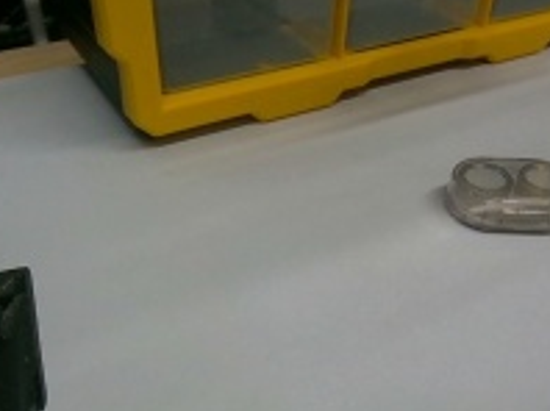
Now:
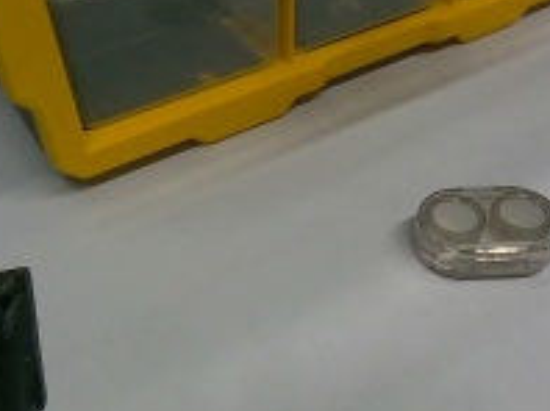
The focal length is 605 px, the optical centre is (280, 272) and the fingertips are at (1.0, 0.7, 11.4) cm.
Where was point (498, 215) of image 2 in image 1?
[524, 178]
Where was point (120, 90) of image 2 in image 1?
[195, 61]
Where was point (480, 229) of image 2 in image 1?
[508, 188]
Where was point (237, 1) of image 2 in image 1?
[295, 13]
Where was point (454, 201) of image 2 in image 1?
[484, 167]
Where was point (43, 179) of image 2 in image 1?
[116, 138]
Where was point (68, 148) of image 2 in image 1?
[146, 104]
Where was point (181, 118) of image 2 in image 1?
[244, 92]
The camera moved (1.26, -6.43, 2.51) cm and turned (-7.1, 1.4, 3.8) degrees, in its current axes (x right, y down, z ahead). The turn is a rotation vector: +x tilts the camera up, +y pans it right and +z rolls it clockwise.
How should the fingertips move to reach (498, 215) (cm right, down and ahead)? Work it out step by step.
Same point in image 1: (524, 178)
Lens distortion: small
With the camera's turn undone = (524, 178) rotated by (7.1, -1.4, -3.8) degrees = (504, 85)
Parallax in y = 85 - 215 = -130 px
Pixels from centre = 85 - 272 = -187 px
Depth = (focal length * move down - pixels from centre * move ahead) / parallax = (605 * (-6.43) - (-187) * 2.51) / (-130) = (-3890.15 - (-469.37)) / (-130) = -3420.78 / (-130) = 26.3 cm
Right of the camera = (x - centre x) * depth / focal length = (498 - 280) * 26.3 / 605 = 9.5 cm
Down from the camera = (y - centre y) * depth / focal length = (215 - 272) * 26.3 / 605 = -2.5 cm
From the fingertips = (right, down, depth) - fingertips = (9.5, -2.5, 26.3) - (1.0, 0.7, 11.4) = (8.5, -3.2, 14.9) cm
Would closing now pinch that exact spot? no
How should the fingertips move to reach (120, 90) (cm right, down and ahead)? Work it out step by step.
Same point in image 1: (195, 61)
Lens distortion: small
With the camera's turn undone = (195, 61) rotated by (7.1, -1.4, -3.8) degrees = (158, -21)
Parallax in y = -21 - 90 = -111 px
Pixels from centre = -21 - 272 = -293 px
Depth = (focal length * move down - pixels from centre * move ahead) / parallax = (605 * (-6.43) - (-293) * 2.51) / (-111) = (-3890.15 - (-735.43)) / (-111) = -3154.72 / (-111) = 28.4 cm
Right of the camera = (x - centre x) * depth / focal length = (120 - 280) * 28.4 / 605 = -7.5 cm
Down from the camera = (y - centre y) * depth / focal length = (90 - 272) * 28.4 / 605 = -8.5 cm
From the fingertips = (right, down, depth) - fingertips = (-7.5, -8.5, 28.4) - (1.0, 0.7, 11.4) = (-8.5, -9.2, 17.0) cm
Would closing now pinch that exact spot? no
